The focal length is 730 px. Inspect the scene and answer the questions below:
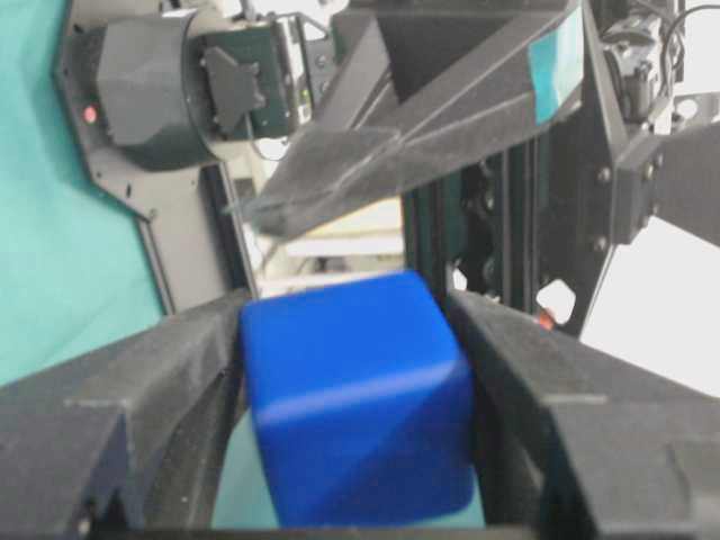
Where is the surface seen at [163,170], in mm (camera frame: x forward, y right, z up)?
(579, -151, 87)

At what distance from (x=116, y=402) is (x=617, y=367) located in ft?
0.220

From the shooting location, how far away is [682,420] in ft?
0.274

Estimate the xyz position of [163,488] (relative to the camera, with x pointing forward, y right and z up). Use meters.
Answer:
(0.119, -0.031, -0.034)

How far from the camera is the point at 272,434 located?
0.411ft

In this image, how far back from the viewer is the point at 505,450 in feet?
0.393

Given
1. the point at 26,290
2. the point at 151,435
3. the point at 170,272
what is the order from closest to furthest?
the point at 151,435
the point at 26,290
the point at 170,272

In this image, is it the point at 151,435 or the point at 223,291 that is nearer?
the point at 151,435

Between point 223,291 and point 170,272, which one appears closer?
point 170,272

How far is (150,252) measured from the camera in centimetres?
60.9

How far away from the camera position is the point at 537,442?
0.100 m

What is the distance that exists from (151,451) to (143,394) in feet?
0.041

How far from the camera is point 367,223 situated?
5.889 feet

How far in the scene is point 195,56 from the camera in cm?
52.9

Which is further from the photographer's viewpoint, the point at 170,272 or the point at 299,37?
the point at 170,272

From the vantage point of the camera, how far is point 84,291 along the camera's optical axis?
0.542 meters

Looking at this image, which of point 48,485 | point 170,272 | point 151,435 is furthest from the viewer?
point 170,272

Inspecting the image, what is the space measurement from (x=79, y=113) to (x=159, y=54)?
0.228ft

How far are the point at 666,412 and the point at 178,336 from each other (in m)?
0.073

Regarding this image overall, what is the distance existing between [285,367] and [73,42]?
45.5 cm

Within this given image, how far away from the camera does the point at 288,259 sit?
6.176 feet

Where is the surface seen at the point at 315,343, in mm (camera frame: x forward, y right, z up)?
(136, -7, -12)
